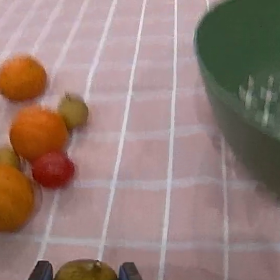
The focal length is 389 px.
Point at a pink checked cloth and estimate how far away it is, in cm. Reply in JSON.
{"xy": [145, 193], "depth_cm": 26.0}
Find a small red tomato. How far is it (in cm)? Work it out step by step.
Pixel: (53, 168)
Edges: (47, 153), (60, 188)
Apparent size = √((60 − 47)² + (188 − 153)²) = 37 px
Real size ≈ 2.6 cm
Distance = focal length × real size ÷ apparent size = 389 × 2.6 ÷ 37 = 27.3 cm
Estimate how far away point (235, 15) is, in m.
0.258
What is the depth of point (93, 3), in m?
0.465
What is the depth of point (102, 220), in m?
0.254
